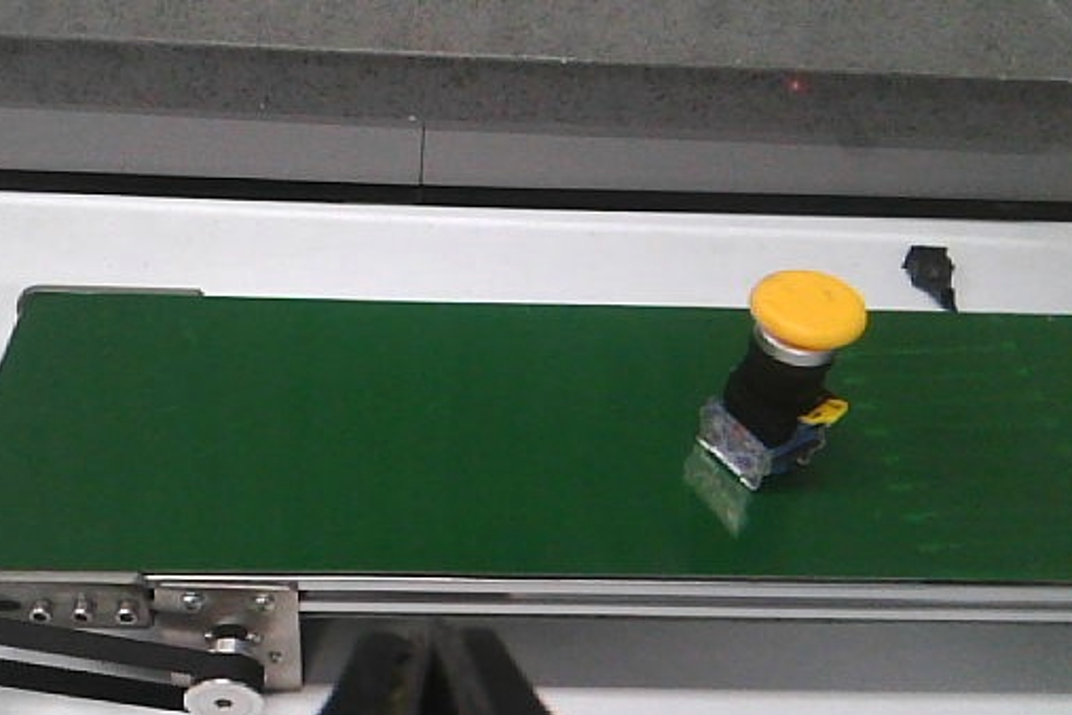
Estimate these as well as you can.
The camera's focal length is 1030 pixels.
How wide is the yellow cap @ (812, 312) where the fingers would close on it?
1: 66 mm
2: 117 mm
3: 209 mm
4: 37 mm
4
